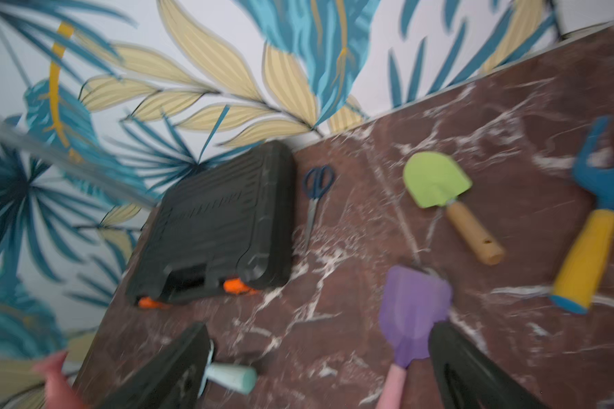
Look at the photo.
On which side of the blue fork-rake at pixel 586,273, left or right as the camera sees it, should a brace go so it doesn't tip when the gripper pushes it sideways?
right
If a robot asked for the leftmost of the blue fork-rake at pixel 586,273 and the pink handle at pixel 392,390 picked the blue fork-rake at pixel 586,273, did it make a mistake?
yes
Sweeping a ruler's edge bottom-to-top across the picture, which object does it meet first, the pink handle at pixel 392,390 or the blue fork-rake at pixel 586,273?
the pink handle
